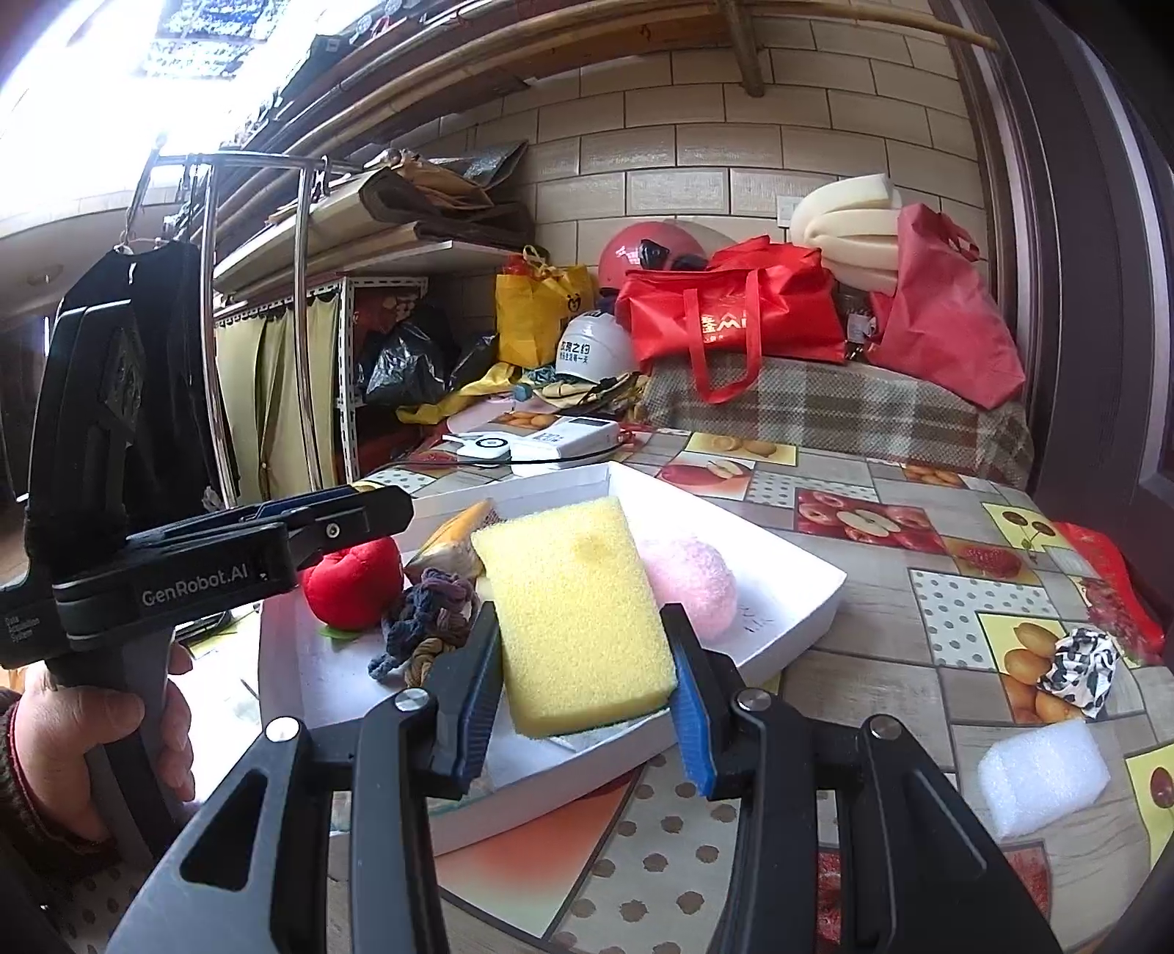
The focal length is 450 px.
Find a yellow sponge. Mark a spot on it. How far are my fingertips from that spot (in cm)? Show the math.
Where the fingertips would meet: at (585, 623), depth ≈ 12.9 cm
Yellow sponge: at (580, 617), depth ≈ 10.6 cm
Ahead = object depth - fingertip depth = 10.6 - 12.9 = -2.3 cm
Right of the fingertips ≈ -0.1 cm
Down from the fingertips ≈ -0.8 cm
Straight-line distance = sqrt(ahead^2 + right^2 + down^2) = sqrt((-2.3)^2 + (-0.1)^2 + (-0.8)^2) = 2.4 cm
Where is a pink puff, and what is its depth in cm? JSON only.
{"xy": [694, 588], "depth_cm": 23.4}
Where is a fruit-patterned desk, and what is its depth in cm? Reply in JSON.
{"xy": [881, 610], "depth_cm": 26.3}
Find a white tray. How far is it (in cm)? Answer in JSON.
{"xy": [793, 588], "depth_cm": 26.3}
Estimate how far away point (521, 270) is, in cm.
91.6
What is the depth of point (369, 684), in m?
0.21
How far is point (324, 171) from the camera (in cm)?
67.5
